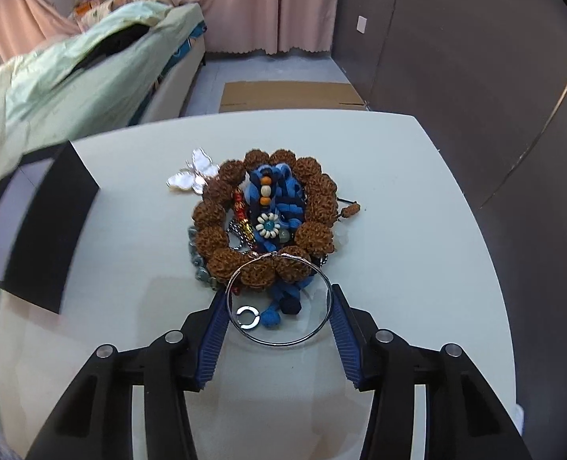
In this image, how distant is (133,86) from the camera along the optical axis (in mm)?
412

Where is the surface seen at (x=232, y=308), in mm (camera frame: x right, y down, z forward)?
(-29, 45, 132)

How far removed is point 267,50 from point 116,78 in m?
1.23

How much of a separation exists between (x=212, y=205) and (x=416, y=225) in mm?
144

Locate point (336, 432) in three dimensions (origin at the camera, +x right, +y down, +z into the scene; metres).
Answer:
(0.030, 0.111, 0.097)

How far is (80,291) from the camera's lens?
0.13 m

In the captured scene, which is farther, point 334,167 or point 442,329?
point 334,167

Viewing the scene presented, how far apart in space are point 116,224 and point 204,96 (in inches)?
44.80

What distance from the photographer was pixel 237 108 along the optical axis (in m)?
0.98

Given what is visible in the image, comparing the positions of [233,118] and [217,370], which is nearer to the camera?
[217,370]

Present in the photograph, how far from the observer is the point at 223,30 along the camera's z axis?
1.08 m

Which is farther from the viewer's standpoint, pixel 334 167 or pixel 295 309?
pixel 334 167

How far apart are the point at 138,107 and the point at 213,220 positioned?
0.55 m

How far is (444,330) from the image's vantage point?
0.409 feet

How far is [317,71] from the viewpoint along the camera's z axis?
1224mm

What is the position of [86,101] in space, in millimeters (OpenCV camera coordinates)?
(-352, -232, 282)

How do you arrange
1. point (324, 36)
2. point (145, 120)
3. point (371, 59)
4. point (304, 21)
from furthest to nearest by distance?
point (324, 36), point (304, 21), point (371, 59), point (145, 120)

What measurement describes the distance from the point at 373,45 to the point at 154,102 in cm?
95.0

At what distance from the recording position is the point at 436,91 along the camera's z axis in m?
0.55

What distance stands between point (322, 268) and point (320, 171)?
6.2 centimetres

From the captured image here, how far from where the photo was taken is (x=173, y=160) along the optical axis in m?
0.19

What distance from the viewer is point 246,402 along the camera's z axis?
4.15 inches

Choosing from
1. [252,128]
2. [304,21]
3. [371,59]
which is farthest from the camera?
[304,21]
